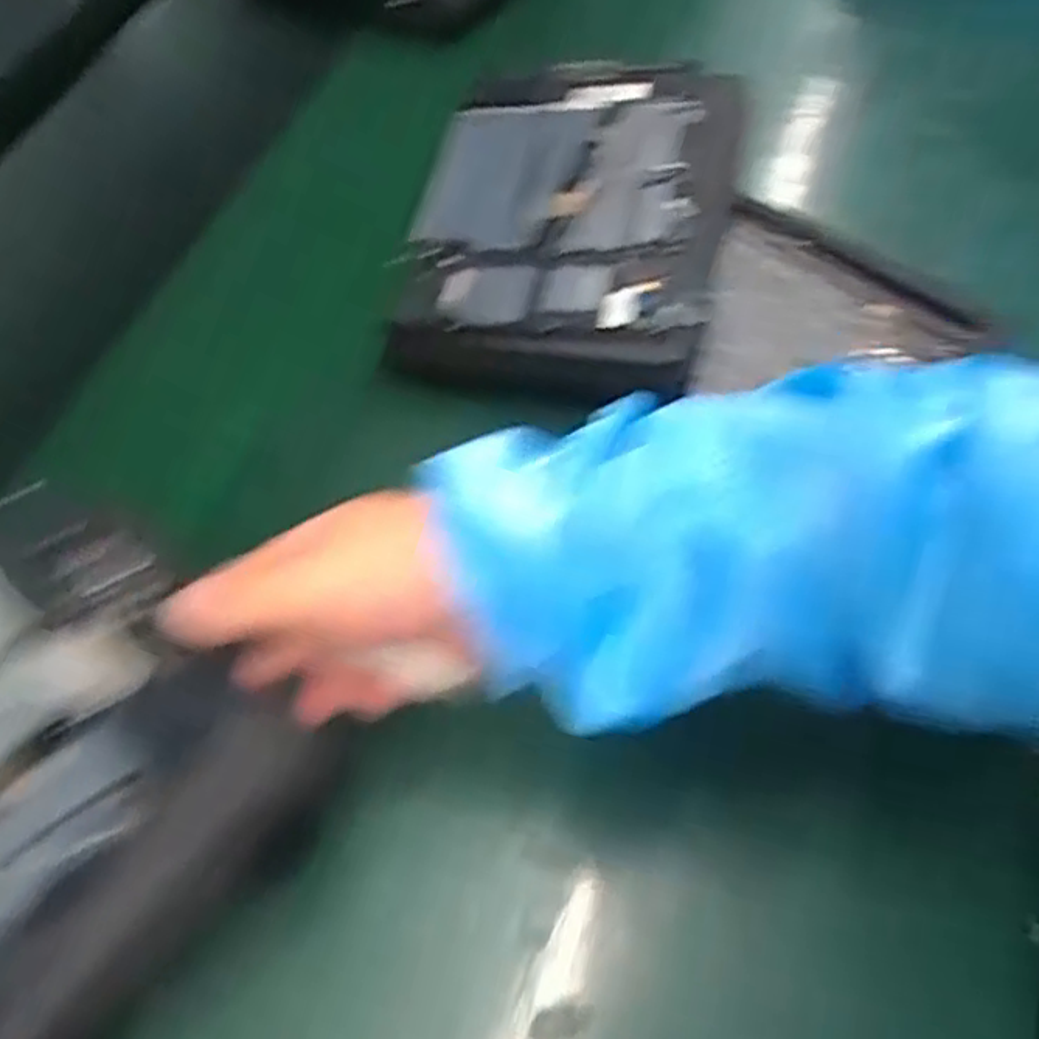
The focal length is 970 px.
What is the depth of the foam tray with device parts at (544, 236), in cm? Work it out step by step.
Opposite edges: (406, 236), (723, 236)
Physical size ≈ 17.5 cm
Apparent size = 723 - 406 = 317 px
Depth = focal length · physical size / apparent size = 970 · 17.5 / 317 = 53.5 cm
